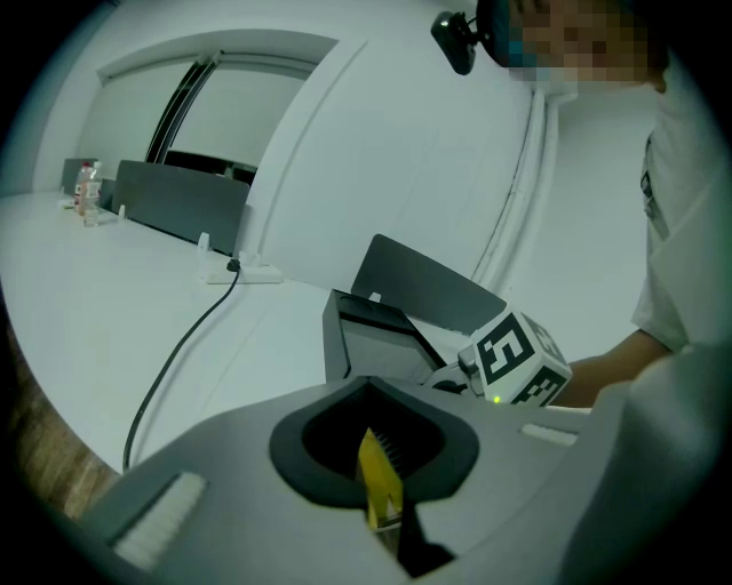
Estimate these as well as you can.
Q1. Which of point (x=211, y=251) or point (x=508, y=211) is the shorter distance from the camera? Use a full sentence.
A1. Looking at point (x=211, y=251) and point (x=508, y=211), the camera sits closer to point (x=211, y=251).

Q2. Which is farther out, point (x=432, y=338) or point (x=485, y=254)? Use a full sentence.
A2. For point (x=432, y=338) versus point (x=485, y=254), the deeper object is point (x=485, y=254).

Q3. Give me the depth of point (x=313, y=312). A rough figure will do. Use a full sentence.
A3. The camera is separated from point (x=313, y=312) by 17 inches.

Q4. depth check: point (x=344, y=375) beyond point (x=388, y=155)?
A4. No

Q5. How far is it from point (x=344, y=375) over to point (x=313, y=312)? A rough figure will do. Use a full sentence.
A5. Measured point to point, point (x=344, y=375) and point (x=313, y=312) are 11 inches apart.

